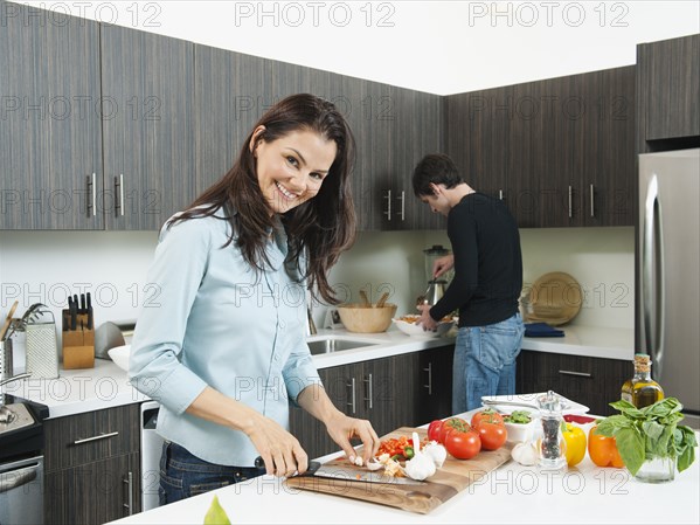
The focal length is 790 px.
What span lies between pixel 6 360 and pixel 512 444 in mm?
1671

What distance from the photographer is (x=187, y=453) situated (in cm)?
168

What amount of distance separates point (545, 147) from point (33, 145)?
2346 mm

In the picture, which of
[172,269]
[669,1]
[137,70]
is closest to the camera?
[172,269]

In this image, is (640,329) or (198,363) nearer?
(198,363)

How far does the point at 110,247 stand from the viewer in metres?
3.20

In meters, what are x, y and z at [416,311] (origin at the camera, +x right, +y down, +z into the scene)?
(0.39, 0.29, 4.56)

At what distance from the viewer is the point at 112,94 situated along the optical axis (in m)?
2.77

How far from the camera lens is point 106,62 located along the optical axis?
275cm

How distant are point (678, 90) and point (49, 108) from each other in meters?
2.35

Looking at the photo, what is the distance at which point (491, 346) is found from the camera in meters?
3.36

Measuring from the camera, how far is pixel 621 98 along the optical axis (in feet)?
11.8

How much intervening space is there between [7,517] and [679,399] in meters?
2.41

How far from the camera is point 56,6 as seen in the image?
304 cm

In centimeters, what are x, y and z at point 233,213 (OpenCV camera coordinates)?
(-24, -10, 164)

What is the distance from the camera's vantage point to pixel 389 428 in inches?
139

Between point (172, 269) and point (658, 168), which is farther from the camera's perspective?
point (658, 168)

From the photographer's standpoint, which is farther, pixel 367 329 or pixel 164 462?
pixel 367 329

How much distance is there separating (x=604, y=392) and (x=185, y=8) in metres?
2.48

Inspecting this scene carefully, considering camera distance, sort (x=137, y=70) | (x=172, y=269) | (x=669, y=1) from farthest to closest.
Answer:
1. (x=669, y=1)
2. (x=137, y=70)
3. (x=172, y=269)

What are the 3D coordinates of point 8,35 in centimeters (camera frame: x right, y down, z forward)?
(-108, -72, 250)

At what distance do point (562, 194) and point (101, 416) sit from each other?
237 cm

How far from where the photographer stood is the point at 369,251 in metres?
4.31
